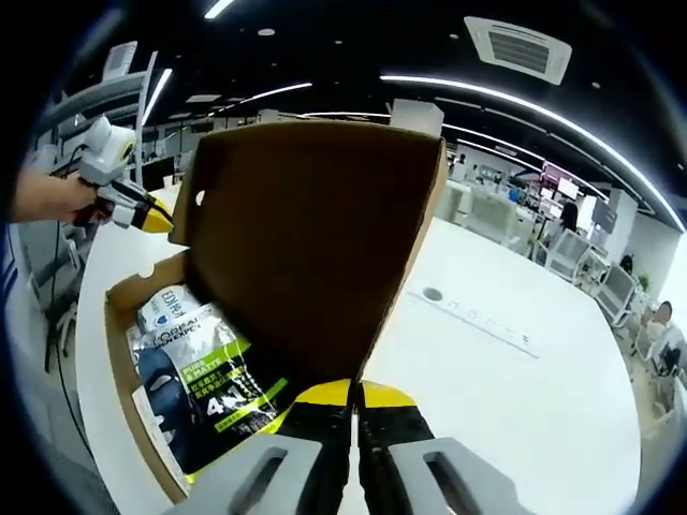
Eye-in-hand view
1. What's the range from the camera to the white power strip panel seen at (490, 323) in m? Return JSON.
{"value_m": 0.365}
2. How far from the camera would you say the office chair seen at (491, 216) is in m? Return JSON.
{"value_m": 1.729}
